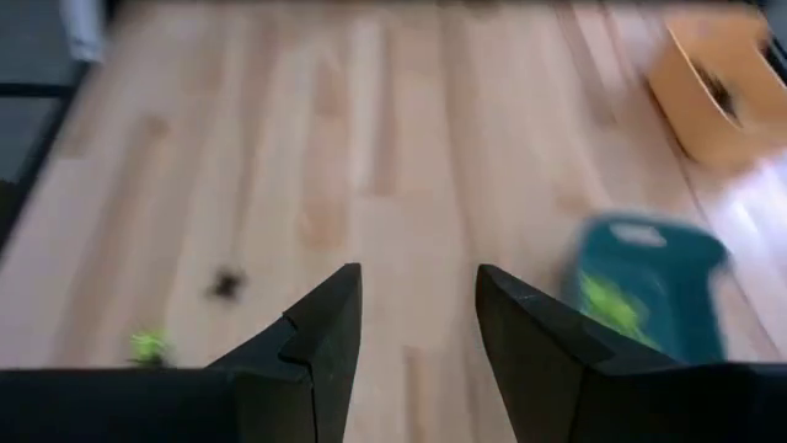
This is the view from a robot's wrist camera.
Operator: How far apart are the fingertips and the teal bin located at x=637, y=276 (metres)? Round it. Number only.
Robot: 0.27
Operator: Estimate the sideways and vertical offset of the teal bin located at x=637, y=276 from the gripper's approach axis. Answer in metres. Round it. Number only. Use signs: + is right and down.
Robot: 0.18, 0.09
